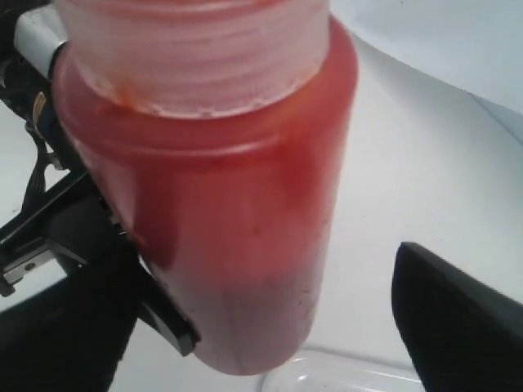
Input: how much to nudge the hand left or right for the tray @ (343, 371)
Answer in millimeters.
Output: Right 59 mm
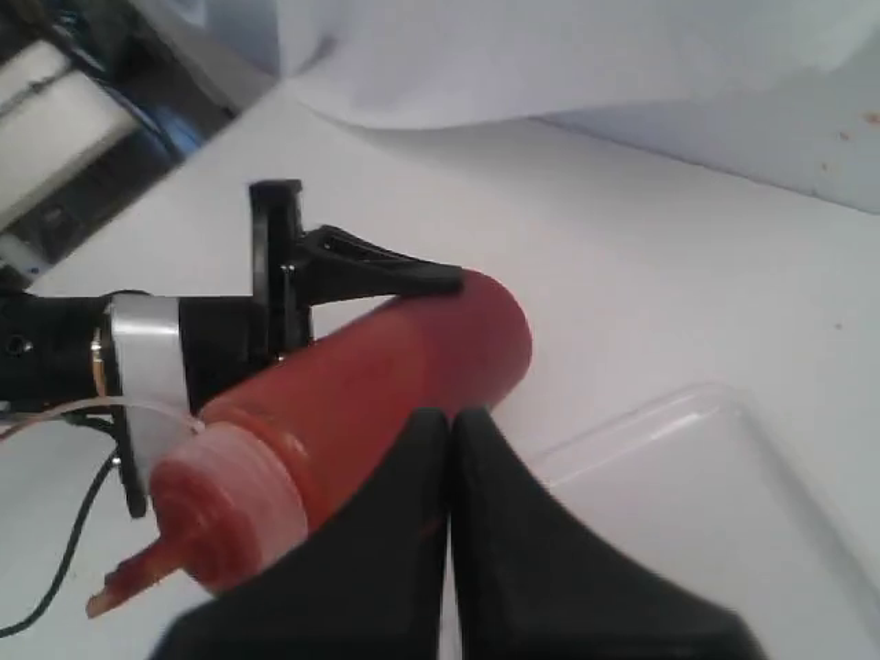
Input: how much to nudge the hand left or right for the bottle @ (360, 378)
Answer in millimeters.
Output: Left 28 mm
